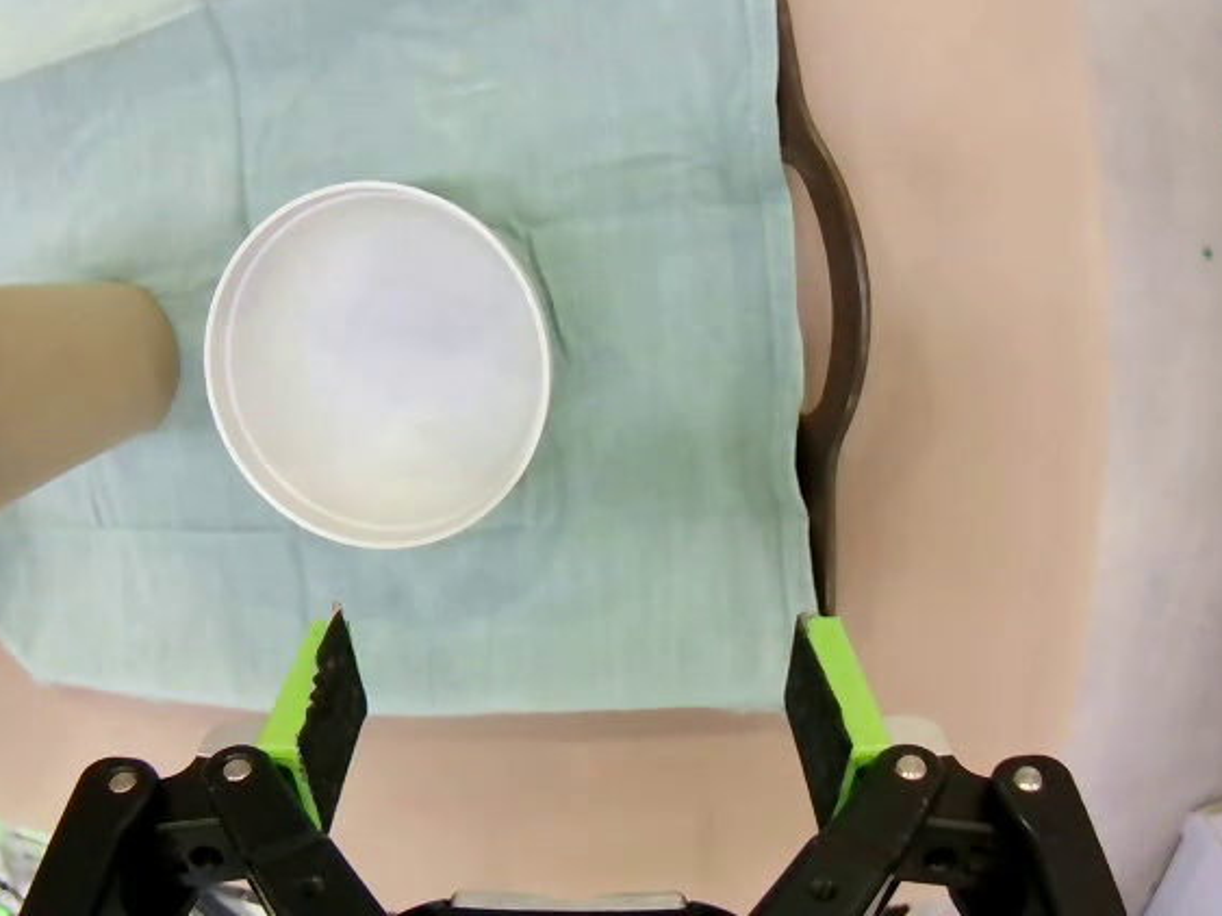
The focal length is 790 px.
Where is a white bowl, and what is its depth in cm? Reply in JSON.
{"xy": [383, 363], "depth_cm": 27.8}
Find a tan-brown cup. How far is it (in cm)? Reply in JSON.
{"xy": [1, 420], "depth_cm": 19.2}
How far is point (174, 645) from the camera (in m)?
0.316
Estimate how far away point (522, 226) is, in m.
0.269
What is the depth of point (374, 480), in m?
0.263
